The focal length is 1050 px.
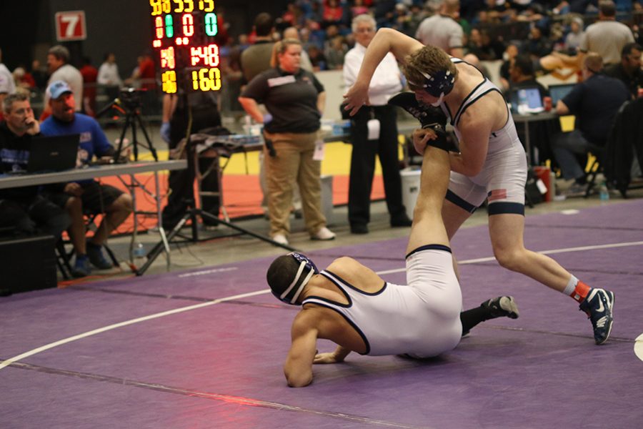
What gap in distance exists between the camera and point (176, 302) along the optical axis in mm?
7414

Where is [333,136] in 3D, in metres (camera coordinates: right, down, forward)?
(0.12, -0.78, 10.54)

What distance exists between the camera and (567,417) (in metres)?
4.34

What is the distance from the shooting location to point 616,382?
4.79m

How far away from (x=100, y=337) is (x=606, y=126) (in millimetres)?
7178

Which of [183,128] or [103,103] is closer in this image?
[183,128]

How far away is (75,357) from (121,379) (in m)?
0.68

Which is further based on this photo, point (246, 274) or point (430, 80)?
point (246, 274)

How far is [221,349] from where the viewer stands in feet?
19.5

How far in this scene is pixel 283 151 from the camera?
9.61 m

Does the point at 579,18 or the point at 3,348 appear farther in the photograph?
the point at 579,18

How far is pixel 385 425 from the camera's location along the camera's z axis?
4371 millimetres

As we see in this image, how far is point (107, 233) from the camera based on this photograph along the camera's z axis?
29.4 ft

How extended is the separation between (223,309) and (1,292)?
1.94m

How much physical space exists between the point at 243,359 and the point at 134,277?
301 cm

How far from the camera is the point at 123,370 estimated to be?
561 cm

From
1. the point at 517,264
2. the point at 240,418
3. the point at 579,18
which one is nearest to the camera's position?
the point at 240,418

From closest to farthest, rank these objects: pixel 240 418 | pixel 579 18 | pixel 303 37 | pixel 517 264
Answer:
pixel 240 418 < pixel 517 264 < pixel 579 18 < pixel 303 37

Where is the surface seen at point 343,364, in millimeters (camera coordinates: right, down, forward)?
(113, 779, 5457)

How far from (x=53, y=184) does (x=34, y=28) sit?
22.4m

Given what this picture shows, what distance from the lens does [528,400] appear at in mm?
4605

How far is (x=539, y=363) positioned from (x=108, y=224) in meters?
4.80

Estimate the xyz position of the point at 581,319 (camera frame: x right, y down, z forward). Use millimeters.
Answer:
(1519, 615, 6113)
